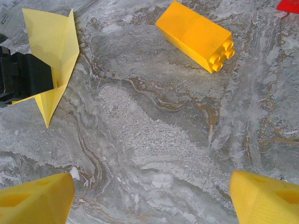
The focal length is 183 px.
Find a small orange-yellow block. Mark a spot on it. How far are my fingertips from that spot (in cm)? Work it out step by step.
Where the fingertips would meet: at (152, 181), depth ≈ 9.3 cm
Small orange-yellow block: at (195, 34), depth ≈ 17.2 cm
Ahead = object depth - fingertip depth = 17.2 - 9.3 = 7.9 cm
Right of the fingertips ≈ 4.2 cm
Down from the fingertips ≈ -10.9 cm
Distance = √(ahead² + right² + down²) = √(7.9² + 4.2² + (-10.9)²) = 14.1 cm
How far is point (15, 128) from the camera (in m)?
0.349
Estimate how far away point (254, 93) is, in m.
0.167
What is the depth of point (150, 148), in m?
0.206
